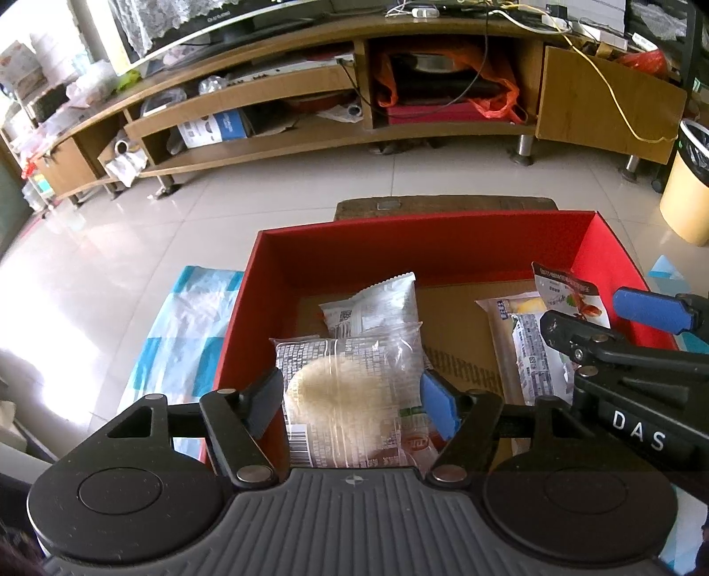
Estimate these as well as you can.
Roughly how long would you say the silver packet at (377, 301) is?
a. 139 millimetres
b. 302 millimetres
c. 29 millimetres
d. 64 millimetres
d.
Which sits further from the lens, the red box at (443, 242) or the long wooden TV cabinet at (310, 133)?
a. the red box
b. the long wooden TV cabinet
b.
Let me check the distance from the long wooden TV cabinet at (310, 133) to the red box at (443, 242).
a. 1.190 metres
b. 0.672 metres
b.
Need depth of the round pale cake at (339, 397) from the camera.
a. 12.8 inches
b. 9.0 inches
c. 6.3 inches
c.
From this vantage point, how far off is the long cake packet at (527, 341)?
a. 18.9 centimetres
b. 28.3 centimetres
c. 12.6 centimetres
a.
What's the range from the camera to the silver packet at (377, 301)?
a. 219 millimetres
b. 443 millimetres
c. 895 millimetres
a.
